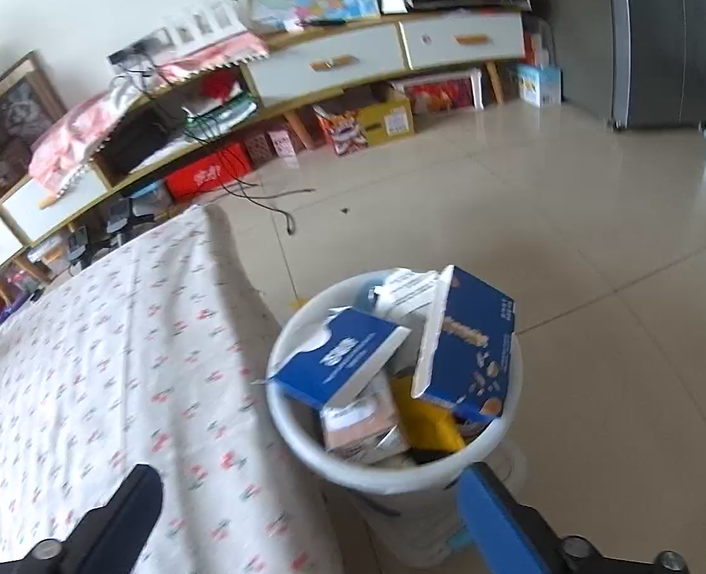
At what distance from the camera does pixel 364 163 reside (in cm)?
111.7

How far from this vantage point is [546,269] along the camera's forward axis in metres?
0.707

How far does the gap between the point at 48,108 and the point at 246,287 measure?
128.9 cm

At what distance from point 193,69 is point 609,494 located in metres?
1.322

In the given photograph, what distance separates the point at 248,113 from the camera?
1.034 metres

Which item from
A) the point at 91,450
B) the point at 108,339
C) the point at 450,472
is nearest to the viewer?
the point at 450,472

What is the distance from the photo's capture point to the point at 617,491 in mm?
403

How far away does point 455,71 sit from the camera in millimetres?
1204

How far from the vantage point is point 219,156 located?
1176mm

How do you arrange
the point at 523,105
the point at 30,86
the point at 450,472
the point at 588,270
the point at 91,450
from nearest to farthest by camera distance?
the point at 450,472
the point at 91,450
the point at 588,270
the point at 30,86
the point at 523,105

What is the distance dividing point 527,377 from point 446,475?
416 millimetres

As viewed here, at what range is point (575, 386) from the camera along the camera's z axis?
531 mm

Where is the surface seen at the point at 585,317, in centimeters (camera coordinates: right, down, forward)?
(42.2, 3.5, 61.5)

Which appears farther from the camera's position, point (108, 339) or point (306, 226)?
point (306, 226)

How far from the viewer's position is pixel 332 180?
108.3cm

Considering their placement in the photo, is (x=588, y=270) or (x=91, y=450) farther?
(x=588, y=270)

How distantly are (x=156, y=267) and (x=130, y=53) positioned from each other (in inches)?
43.09

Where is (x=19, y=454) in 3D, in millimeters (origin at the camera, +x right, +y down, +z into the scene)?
(-344, 155, 263)

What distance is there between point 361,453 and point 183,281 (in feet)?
0.870

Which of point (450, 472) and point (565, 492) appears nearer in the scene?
point (450, 472)

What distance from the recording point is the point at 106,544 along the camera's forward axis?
0.056 metres

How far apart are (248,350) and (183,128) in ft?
3.608

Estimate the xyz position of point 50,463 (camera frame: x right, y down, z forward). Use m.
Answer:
(-0.276, 0.150, 0.248)
